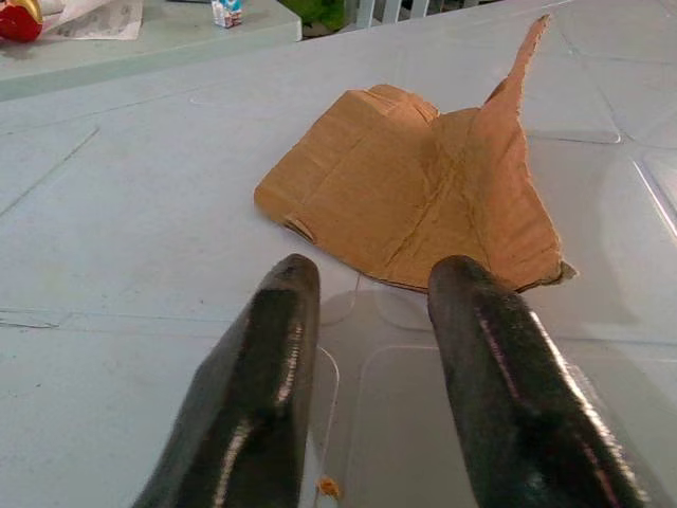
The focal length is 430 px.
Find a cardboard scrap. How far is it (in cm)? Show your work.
Location: (398, 185)
Edges: (265, 178), (527, 153)
Apparent size = sqrt((527 - 265)**2 + (178 - 153)**2) = 263 px
True size ~ 8.5 cm
Depth = focal length * true size / apparent size = 430 * 8.5 / 263 = 13.9 cm
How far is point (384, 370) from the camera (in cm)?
9.9
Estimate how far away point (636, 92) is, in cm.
23.5
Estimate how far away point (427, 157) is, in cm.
16.2
